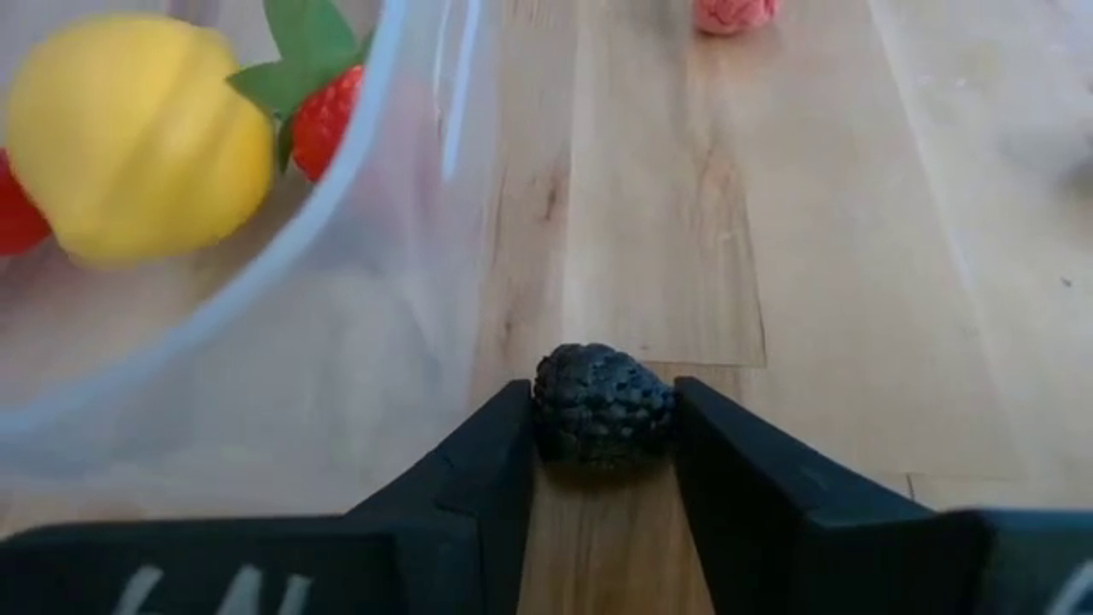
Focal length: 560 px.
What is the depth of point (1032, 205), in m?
0.140
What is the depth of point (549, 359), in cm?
10.6
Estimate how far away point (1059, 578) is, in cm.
3.7
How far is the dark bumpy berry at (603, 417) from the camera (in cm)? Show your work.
True size ≈ 2.2 cm
Opposite edges: (603, 344), (603, 468)
Size in pixels = 468 - 344 = 124 px
Distance from the camera = focal length × true size / size in pixels = 560 × 2.2 / 124 = 9.9 cm
